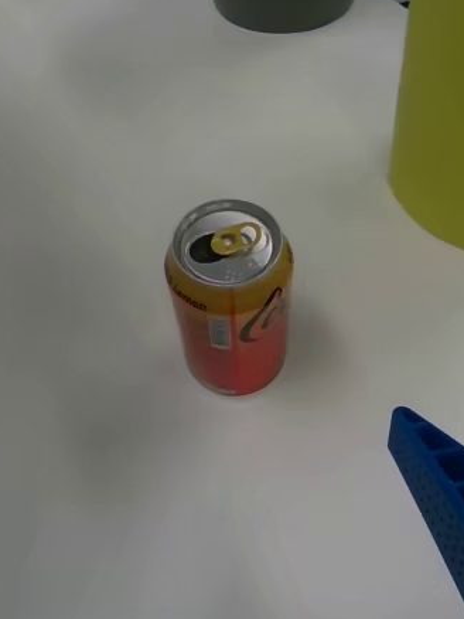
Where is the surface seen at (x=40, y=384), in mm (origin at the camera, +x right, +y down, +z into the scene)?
(-126, 49, 362)

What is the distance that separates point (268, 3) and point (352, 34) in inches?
3.71

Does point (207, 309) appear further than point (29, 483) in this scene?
No

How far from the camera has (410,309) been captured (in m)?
0.391

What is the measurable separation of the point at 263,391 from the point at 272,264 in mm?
122

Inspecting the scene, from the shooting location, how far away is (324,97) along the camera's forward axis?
1.692 feet

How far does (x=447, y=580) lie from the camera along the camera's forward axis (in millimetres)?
305

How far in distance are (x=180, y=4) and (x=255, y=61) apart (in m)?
0.148

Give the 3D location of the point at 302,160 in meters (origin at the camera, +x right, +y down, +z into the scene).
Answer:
(0.059, -0.127, 0.472)

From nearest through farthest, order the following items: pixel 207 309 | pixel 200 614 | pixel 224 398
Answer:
pixel 207 309 < pixel 200 614 < pixel 224 398

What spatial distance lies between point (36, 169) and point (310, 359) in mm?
291

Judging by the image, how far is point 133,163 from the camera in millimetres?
479

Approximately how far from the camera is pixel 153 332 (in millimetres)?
386

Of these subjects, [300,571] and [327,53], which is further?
[327,53]

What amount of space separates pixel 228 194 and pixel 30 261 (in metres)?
0.167

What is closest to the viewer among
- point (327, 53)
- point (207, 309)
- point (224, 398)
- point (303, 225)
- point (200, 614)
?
point (207, 309)

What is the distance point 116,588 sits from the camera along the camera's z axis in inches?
11.81

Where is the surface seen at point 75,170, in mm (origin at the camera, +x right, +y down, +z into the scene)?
(-137, -122, 473)

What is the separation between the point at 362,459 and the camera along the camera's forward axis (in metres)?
0.339

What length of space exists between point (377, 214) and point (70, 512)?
0.303 meters

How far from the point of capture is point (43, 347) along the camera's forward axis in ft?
1.237

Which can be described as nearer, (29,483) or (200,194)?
(29,483)

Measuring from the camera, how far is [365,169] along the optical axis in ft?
1.518
